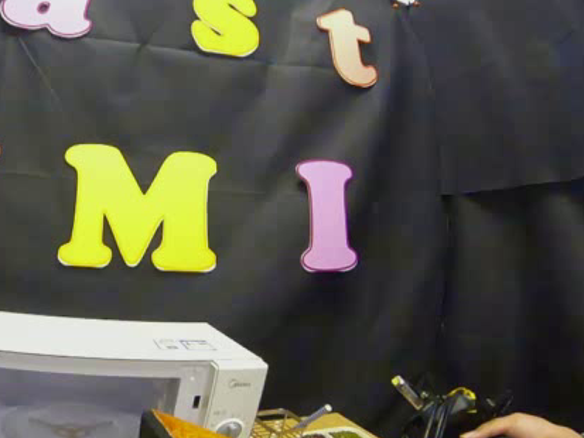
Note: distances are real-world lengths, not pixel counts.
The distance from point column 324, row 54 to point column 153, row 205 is 67.8 cm.
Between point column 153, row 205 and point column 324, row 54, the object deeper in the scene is point column 324, row 54.
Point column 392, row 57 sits 129.9 cm from the camera.
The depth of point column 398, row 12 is 137.6 cm.
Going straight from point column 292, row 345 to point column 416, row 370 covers 44.0 cm.
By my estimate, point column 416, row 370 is 118.8 cm from the camera.
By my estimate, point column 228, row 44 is 104.7 cm from the camera.
